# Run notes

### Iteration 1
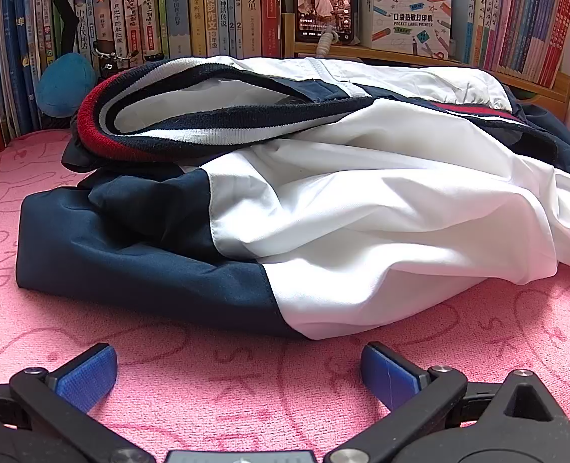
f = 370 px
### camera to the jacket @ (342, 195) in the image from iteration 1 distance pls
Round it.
0.15 metres.


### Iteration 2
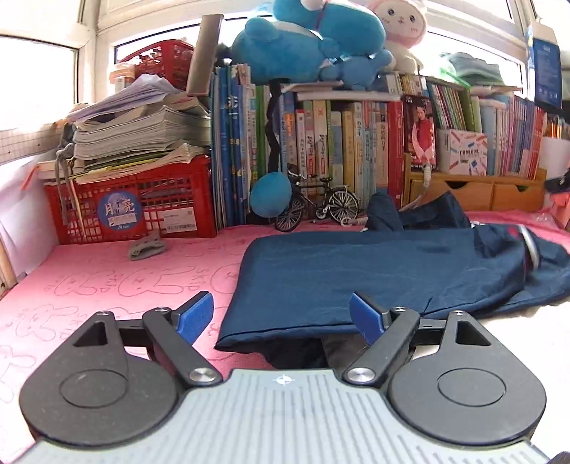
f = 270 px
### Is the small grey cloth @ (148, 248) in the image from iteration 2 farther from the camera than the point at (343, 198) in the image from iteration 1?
Yes.

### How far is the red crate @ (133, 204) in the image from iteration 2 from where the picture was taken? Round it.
0.43 metres.


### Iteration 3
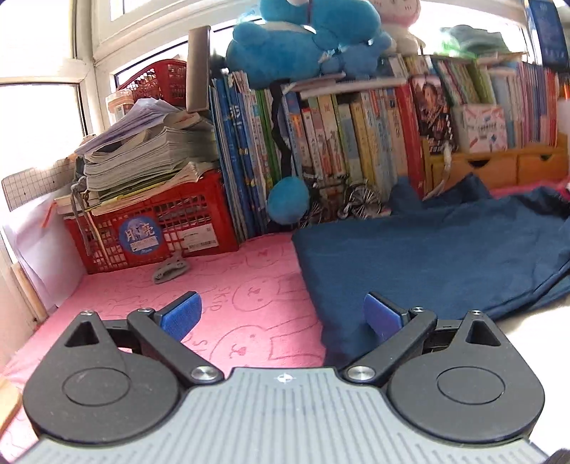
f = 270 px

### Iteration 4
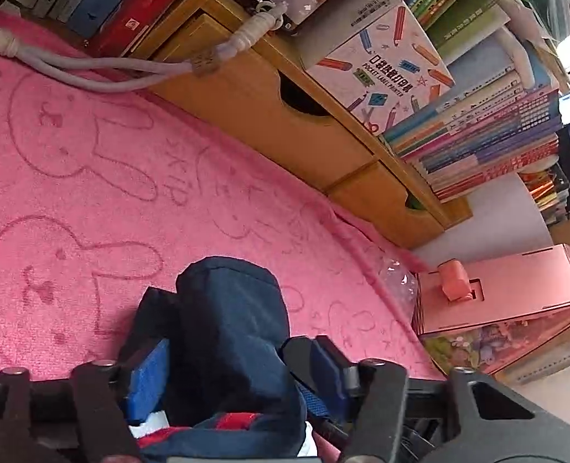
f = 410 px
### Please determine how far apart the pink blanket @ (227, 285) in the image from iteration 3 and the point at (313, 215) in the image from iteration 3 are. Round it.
0.20 metres.

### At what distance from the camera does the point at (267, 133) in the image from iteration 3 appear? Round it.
0.42 metres.

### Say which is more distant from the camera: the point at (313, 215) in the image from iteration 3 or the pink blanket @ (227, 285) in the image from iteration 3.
The point at (313, 215) in the image from iteration 3.

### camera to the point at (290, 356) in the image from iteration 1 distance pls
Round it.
0.15 metres.

